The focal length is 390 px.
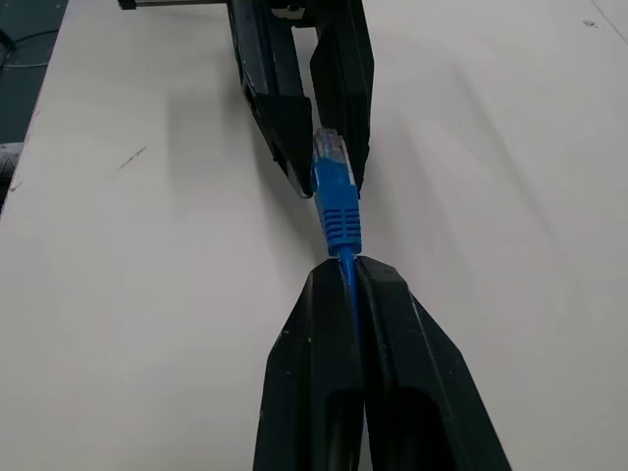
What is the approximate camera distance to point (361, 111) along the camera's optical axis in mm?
130

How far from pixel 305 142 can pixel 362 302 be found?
2.44 inches

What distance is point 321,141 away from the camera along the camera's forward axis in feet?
0.41

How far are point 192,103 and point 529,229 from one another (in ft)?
0.56

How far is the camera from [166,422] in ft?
0.39

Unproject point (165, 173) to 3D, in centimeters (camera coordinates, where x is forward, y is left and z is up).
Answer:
(16.6, 6.2, 2.7)

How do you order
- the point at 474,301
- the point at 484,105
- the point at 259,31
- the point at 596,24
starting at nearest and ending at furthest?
the point at 259,31 < the point at 474,301 < the point at 484,105 < the point at 596,24

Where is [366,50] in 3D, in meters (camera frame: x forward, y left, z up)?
(0.129, -0.019, 0.062)

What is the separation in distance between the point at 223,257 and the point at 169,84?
0.10 meters

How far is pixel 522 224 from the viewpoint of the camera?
18.3cm

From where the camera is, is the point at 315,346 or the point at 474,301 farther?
the point at 474,301

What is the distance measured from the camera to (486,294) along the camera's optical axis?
0.16m

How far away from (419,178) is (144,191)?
0.407 ft

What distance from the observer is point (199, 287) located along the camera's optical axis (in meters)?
0.14

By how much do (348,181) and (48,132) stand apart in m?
0.14

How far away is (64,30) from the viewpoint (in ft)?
0.67

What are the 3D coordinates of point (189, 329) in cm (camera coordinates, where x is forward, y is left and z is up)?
(13.4, 4.1, -3.3)

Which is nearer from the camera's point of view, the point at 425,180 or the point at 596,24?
the point at 425,180

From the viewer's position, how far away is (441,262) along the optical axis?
0.17 meters

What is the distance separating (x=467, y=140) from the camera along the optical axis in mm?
205

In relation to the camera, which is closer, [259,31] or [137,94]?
[259,31]

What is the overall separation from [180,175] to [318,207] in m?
0.08

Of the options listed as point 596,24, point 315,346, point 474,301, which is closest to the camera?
point 315,346
